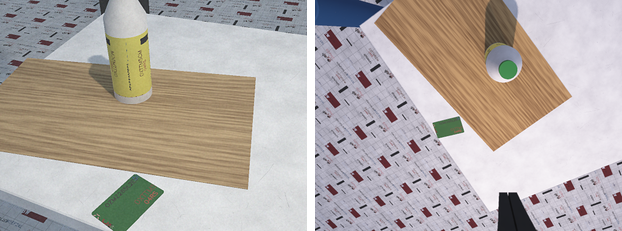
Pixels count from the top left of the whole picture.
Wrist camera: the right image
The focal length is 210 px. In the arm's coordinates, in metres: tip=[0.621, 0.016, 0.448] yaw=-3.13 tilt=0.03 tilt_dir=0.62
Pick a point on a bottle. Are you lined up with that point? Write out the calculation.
Bottle: at (505, 66)
Where the gripper would land: (485, 64)
Error right in the picture ~ 0.028 m
Error up in the picture ~ 0.026 m
Picture right, in the arm's axes = (cos(yaw), sin(yaw)) = (cos(-3.13), sin(-3.13)) = (-1.000, -0.012)
Picture up, in the arm's axes = (-sin(yaw), cos(yaw)) = (0.012, -1.000)
Move = error right * picture right + error up * picture up = 0.028 * (-1.000, -0.012) + 0.026 * (0.012, -1.000) = (-0.028, -0.026) m
Target = tip + move = (0.621, 0.016) + (-0.028, -0.026) = (0.593, -0.010) m
Length of the move = sqrt((-0.028)**2 + (-0.026)**2) = 0.038 m
Lined up (within 0.02 m)? 0.038 >= 0.02, so no
